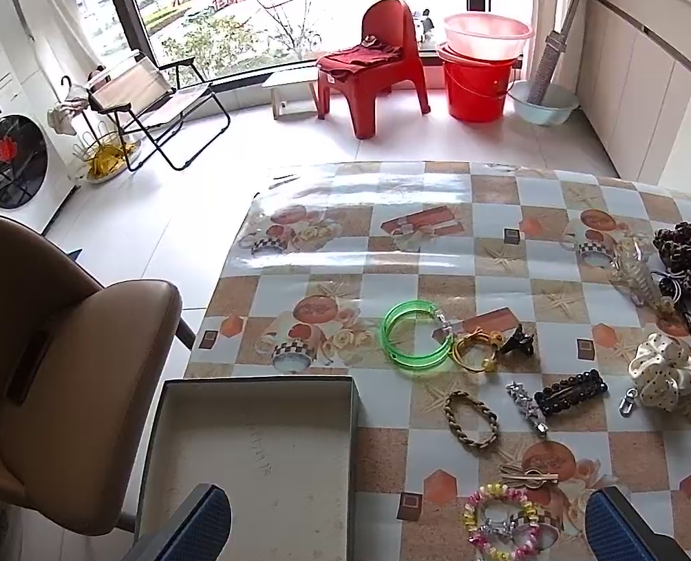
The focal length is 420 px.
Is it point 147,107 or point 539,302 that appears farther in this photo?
point 147,107

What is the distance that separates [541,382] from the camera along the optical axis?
1.253 ft

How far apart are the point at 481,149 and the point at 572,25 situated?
76.8 centimetres

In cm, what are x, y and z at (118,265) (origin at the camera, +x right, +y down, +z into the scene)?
(-93.1, -10.4, 157.2)

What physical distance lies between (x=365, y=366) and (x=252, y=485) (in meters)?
0.166

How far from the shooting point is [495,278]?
47.7 centimetres

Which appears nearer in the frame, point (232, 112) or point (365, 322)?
point (365, 322)

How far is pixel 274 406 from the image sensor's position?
0.411m

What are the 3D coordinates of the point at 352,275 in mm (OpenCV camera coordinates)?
(9, -6, 515)

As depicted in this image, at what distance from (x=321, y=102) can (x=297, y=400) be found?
1.818 m

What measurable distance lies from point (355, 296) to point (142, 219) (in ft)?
5.201

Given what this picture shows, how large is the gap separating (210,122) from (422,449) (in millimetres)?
2307

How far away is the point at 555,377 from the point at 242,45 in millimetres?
2334

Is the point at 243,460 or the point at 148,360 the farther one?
the point at 148,360

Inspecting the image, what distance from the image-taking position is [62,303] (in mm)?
784

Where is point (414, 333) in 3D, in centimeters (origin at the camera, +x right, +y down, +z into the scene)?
(7.4, 5.6, 44.7)

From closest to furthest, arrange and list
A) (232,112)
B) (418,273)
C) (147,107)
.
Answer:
1. (418,273)
2. (147,107)
3. (232,112)

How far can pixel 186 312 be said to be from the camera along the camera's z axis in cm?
131.6

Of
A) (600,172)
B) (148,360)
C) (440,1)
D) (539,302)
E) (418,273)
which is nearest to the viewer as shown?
(539,302)

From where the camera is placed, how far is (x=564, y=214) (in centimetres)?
51.9

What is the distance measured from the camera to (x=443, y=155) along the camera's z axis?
162.1 cm

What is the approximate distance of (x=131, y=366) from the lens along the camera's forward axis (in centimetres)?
65.3

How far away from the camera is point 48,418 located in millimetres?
615
